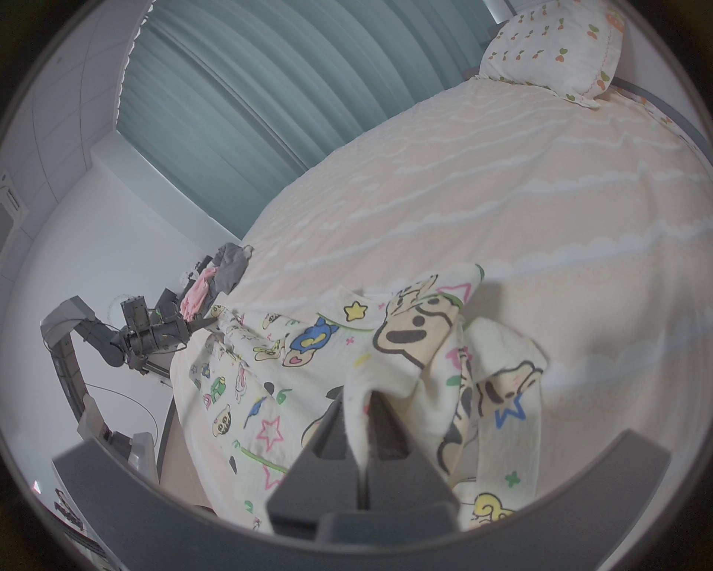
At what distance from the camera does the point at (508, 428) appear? 7 cm.
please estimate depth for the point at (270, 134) 120 cm.
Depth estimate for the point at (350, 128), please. 111 cm.
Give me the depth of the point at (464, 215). 16 cm.
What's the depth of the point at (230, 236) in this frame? 232 cm.
